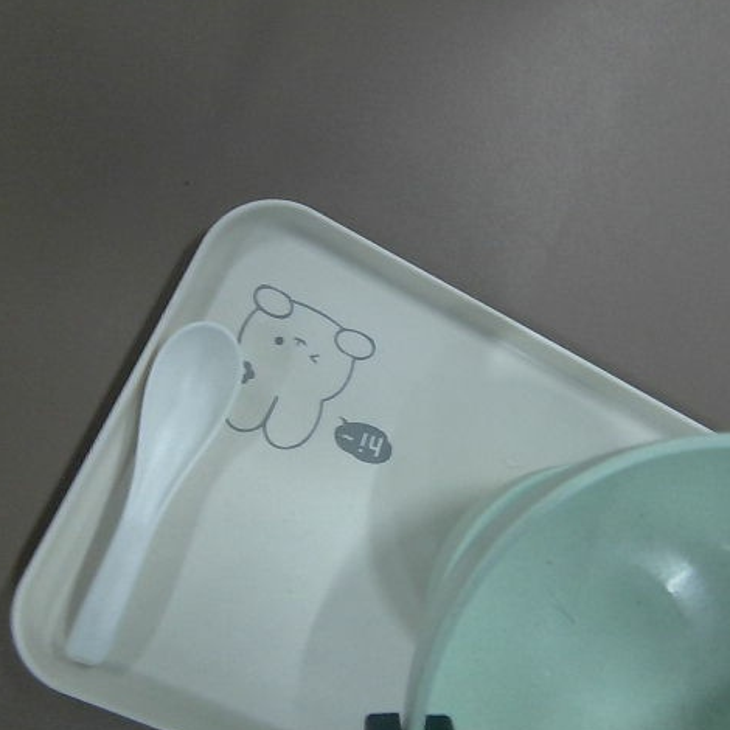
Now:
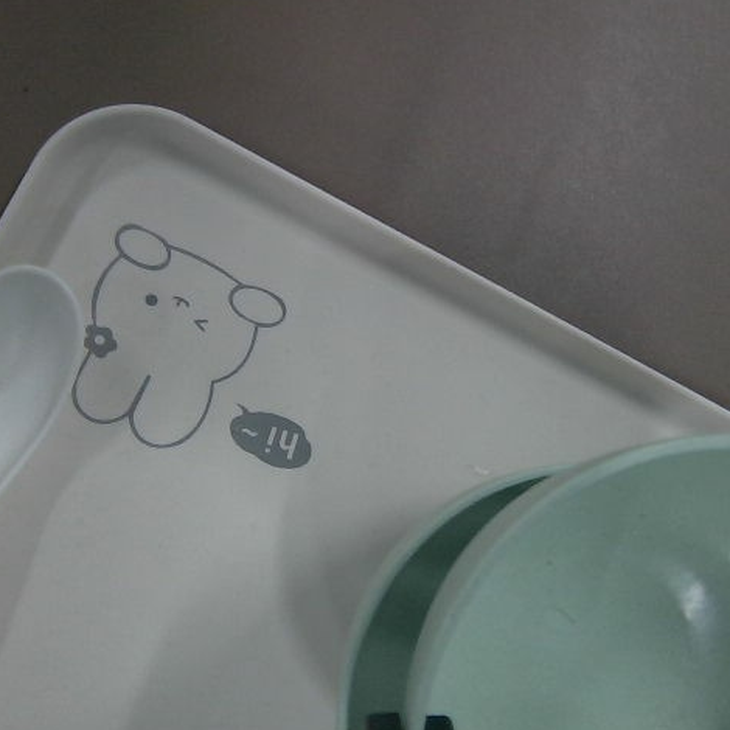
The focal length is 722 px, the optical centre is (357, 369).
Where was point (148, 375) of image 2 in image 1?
[276, 395]
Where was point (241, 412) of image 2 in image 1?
[342, 422]
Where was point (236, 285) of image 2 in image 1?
[340, 328]
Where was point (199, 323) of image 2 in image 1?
[313, 357]
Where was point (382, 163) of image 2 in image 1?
[443, 236]
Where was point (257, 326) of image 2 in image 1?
[354, 359]
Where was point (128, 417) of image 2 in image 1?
[262, 426]
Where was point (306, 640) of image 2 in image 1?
[388, 588]
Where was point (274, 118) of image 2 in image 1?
[365, 203]
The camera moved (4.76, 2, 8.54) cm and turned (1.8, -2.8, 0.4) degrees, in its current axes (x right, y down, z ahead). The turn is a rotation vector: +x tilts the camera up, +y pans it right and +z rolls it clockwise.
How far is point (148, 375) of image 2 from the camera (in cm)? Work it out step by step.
Same point in image 1: (276, 395)
Lens distortion: small
With the camera's turn undone = (276, 395) rotated by (-1.8, 2.8, -0.4) degrees = (312, 418)
Shift in x = 312 - 148 = 164 px
Pixels from centre = 312 - 357 = -45 px
Depth = (focal length * move right - pixels from centre * move ahead) / shift = (722 * 4.76 - (-45) * 8.54) / 164 = (3436.72 - (-384.3)) / 164 = 3821.02 / 164 = 23.3 cm
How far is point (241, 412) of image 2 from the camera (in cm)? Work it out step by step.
Same point in image 1: (342, 422)
Lens distortion: small
With the camera's turn undone = (342, 422) rotated by (-1.8, 2.8, -0.4) degrees = (378, 445)
Shift in x = 378 - 241 = 137 px
Pixels from centre = 378 - 357 = 21 px
Depth = (focal length * move right - pixels from centre * move ahead) / shift = (722 * 4.76 - 21 * 8.54) / 137 = (3436.72 - 179.34) / 137 = 3257.38 / 137 = 23.8 cm
